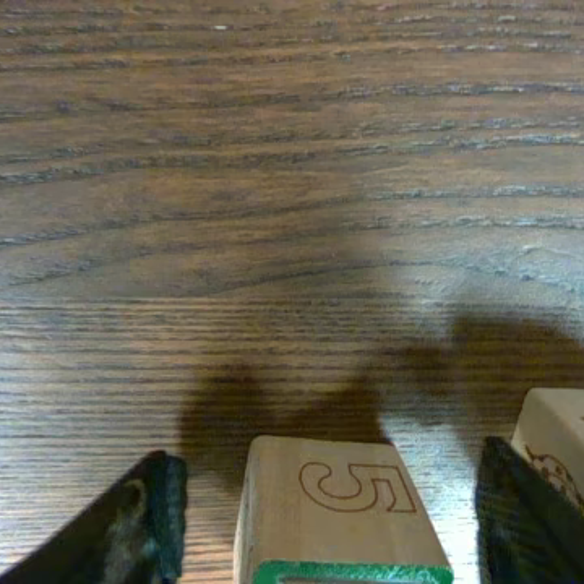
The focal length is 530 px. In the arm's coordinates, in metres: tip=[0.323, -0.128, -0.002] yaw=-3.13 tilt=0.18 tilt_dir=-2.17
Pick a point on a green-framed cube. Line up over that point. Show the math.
Green-framed cube: pixel (336, 497)
Going straight down, the gripper lands at: (307, 479)
Error right in the image: about 0.003 m
Error up in the image: about 0.004 m
Image right, in the arm's axes = (cos(yaw), sin(yaw)) = (cos(-3.13), sin(-3.13)) = (-1.000, -0.012)
Image up, in the arm's axes = (-sin(yaw), cos(yaw)) = (0.012, -1.000)
Move = error right * image right + error up * image up = 0.003 * (-1.000, -0.012) + 0.004 * (0.012, -1.000) = (-0.003, -0.004) m
Target = tip + move = (0.323, -0.128) + (-0.003, -0.004) = (0.320, -0.132) m
Length of the move = sqrt((-0.003)^2 + (-0.004)^2) = 0.005 m
Lined up already (within 0.02 m)? 0.005 < 0.02, so yes
